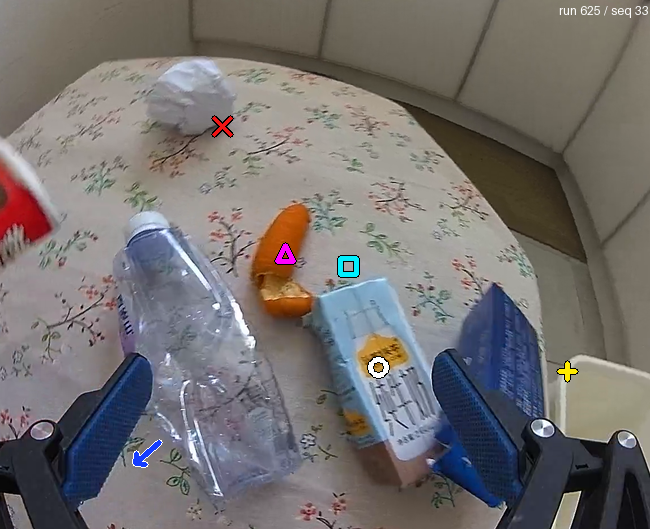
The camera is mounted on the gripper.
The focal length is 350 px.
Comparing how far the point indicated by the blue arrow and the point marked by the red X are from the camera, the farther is the point marked by the red X.
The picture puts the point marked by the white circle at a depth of 18.6 cm.
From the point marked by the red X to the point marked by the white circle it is 26.0 cm.
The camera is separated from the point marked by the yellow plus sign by 23.9 cm.
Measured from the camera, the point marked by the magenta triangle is 22.6 cm away.
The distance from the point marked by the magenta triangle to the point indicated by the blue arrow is 16.1 cm.
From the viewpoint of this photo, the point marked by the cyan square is 25.8 cm away.
